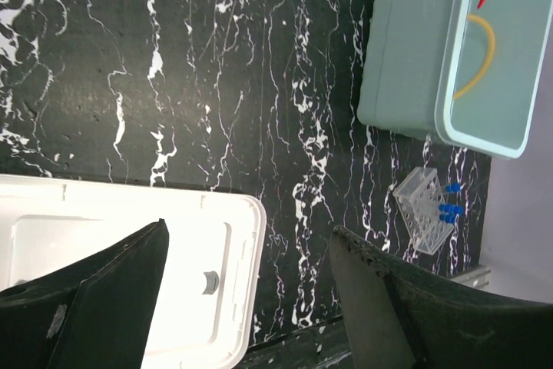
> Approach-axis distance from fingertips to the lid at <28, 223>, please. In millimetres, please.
78 mm.
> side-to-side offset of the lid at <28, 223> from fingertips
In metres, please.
Left by 0.193 m.
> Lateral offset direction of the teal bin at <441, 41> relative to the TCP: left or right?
Right.
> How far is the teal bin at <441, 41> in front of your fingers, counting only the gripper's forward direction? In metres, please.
0.266 m.
